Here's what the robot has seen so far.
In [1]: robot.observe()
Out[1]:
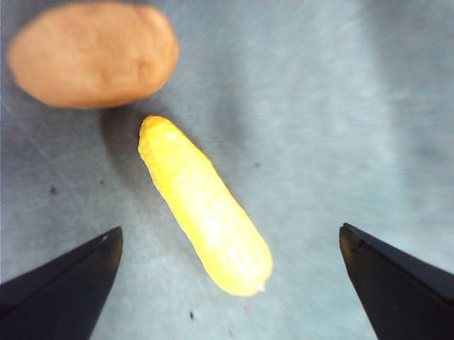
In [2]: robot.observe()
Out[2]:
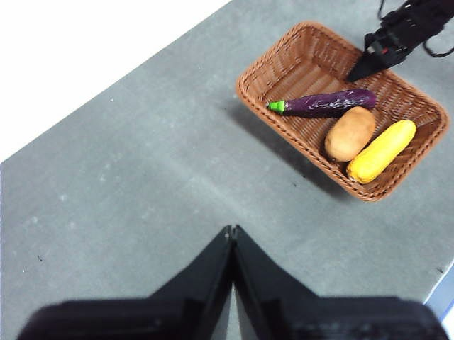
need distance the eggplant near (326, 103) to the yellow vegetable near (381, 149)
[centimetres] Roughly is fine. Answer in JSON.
{"value_cm": 12}
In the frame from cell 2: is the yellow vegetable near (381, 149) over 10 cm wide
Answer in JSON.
{"value": false}
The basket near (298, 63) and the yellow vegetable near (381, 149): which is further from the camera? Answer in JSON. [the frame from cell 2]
{"value": "basket"}
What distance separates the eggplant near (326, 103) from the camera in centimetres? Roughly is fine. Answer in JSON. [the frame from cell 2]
{"value_cm": 57}
